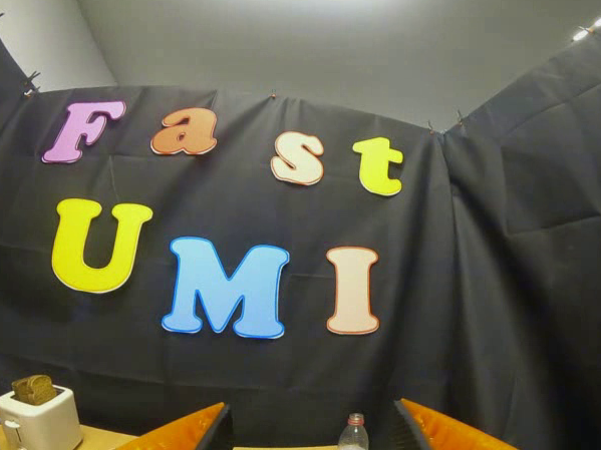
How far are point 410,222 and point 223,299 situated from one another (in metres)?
0.69

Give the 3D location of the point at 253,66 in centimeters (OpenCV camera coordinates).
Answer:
(-37.6, -144.4, 226.6)

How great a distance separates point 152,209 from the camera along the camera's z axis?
0.93m

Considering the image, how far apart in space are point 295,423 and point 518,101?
144.1cm

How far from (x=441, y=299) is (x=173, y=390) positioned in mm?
870

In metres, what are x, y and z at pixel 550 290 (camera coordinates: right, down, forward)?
(0.621, 0.157, 0.611)

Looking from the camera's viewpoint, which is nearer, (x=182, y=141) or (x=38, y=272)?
(x=38, y=272)

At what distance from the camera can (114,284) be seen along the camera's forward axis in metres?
0.81

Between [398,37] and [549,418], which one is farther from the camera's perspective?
[398,37]

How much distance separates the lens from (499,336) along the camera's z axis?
2.329 feet

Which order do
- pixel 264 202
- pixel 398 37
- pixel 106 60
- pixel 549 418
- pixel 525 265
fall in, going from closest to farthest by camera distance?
pixel 549 418
pixel 525 265
pixel 264 202
pixel 398 37
pixel 106 60

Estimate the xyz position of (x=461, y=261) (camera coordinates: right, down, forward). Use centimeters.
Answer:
(50.9, 11.7, 93.1)

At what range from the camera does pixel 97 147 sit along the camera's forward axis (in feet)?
3.09

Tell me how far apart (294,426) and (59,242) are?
96.1 cm

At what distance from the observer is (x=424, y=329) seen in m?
0.89

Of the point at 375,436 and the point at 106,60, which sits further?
the point at 106,60

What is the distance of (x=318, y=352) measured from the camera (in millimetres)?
871

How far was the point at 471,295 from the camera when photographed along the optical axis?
84.4 centimetres

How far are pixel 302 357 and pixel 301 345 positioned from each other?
1.60 inches

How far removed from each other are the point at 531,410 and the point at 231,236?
1010mm

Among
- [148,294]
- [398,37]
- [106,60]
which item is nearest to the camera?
[148,294]

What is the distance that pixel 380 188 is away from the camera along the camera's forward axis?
1154 mm

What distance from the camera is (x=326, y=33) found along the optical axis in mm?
1873
